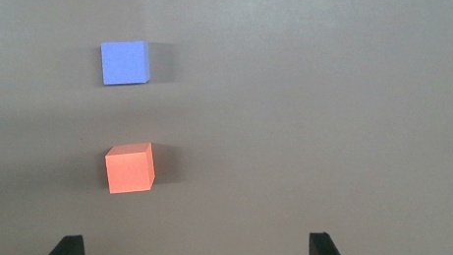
Question: Does the claw lie to the right of the blue block at (125, 58) here?
Answer: Yes

Question: Moving forward 90 cm, would the gripper's fingertips stop short of the orange block at (129, 161)?
Answer: No

Question: In the image, going from the orange block at (129, 161) to the blue block at (125, 58), is the direction up or down?
Answer: Up

Question: Is the gripper horizontally offset to the right of the orange block at (129, 161)?
Answer: Yes

Question: If the gripper were moved 30 cm forward, would its fingertips stop short of the blue block at (125, 58)?
Answer: Yes

